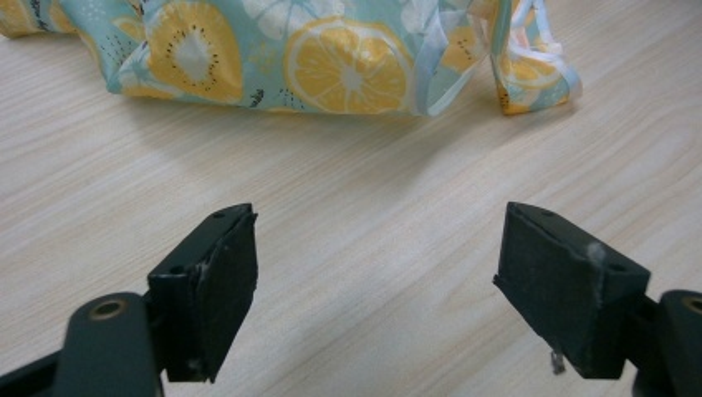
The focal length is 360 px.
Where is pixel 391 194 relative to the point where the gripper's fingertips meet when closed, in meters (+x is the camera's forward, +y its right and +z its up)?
(0.046, 0.008, 0.009)

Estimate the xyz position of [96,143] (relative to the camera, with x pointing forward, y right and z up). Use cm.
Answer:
(18.5, -13.2, 2.9)

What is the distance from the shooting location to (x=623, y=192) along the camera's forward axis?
0.504 ft

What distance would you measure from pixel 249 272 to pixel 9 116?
20.5 cm

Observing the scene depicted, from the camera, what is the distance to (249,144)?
0.586 feet

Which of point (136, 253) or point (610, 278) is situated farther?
point (136, 253)

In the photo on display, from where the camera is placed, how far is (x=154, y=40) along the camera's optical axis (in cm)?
15.7

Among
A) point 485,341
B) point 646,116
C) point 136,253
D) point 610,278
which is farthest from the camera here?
point 646,116

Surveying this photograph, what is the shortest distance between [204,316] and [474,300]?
3.94 inches

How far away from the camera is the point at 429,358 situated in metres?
0.124

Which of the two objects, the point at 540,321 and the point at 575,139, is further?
the point at 575,139

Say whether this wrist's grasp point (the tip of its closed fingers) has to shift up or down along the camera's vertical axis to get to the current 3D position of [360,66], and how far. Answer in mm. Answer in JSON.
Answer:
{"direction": "up", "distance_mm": 61}

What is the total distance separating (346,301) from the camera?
13.6 centimetres

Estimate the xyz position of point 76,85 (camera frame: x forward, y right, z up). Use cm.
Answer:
(21.0, -16.1, 6.7)

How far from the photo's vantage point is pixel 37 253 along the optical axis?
153 millimetres

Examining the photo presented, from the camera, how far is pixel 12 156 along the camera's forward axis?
18.3 cm

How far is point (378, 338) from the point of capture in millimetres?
128

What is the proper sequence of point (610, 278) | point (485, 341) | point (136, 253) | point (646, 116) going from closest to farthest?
point (610, 278) < point (485, 341) < point (136, 253) < point (646, 116)

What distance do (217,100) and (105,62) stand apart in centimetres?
6.2

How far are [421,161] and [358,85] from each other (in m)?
0.046

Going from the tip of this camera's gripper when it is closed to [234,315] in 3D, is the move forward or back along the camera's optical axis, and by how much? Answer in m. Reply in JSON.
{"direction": "back", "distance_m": 0.030}

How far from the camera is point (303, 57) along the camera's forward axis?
150mm

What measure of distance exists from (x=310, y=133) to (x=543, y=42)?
0.468 ft

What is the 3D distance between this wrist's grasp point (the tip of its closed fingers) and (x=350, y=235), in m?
0.039

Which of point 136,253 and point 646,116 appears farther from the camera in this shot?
point 646,116

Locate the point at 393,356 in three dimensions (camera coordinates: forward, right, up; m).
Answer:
(0.125, 0.015, -0.055)

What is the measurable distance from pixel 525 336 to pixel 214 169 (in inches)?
5.87
